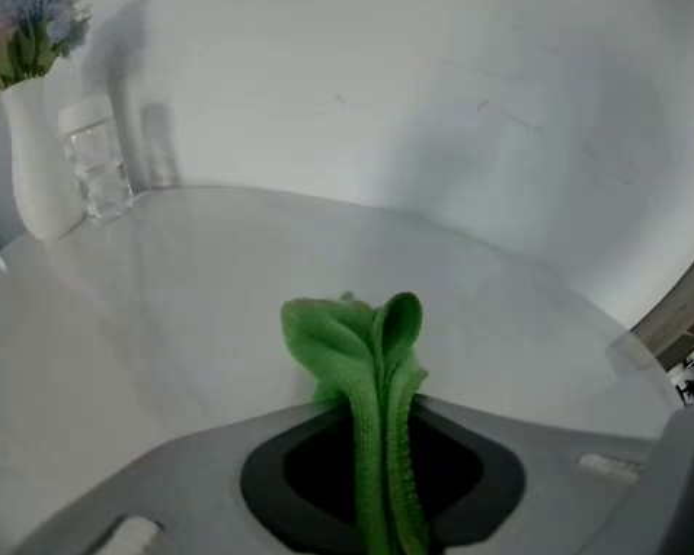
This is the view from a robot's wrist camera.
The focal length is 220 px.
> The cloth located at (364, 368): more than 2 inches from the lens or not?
yes
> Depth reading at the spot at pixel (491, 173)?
~9.1 inches
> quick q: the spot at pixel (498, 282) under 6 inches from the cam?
no
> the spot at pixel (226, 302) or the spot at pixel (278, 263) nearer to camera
the spot at pixel (226, 302)
